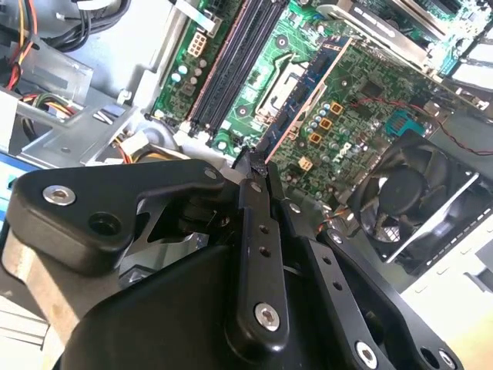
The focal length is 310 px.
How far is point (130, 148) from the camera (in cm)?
29.6
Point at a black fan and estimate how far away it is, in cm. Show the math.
Location: (416, 193)
Edge pixels: (378, 254), (454, 158)
Size in the image = √((454 − 378)² + (254 − 158)²) = 122 px
Real size ≈ 9.2 cm
Distance = focal length × real size ÷ size in the image = 310 × 9.2 ÷ 122 = 23.4 cm
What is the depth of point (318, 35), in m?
0.282
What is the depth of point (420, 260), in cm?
23.1
